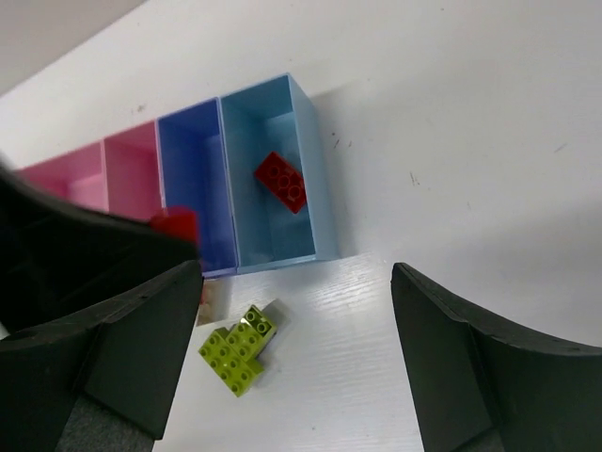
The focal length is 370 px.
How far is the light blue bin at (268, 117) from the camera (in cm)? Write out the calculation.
Actual size: about 9.4 cm
Edge pixels: (229, 179), (324, 165)
Apparent size = sqrt((324 - 229)^2 + (179 - 165)^2) = 96 px
Distance = focal length * actual size / apparent size = 370 * 9.4 / 96 = 36.2 cm
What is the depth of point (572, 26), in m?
0.315
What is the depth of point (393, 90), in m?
0.364
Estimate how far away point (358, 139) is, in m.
0.371
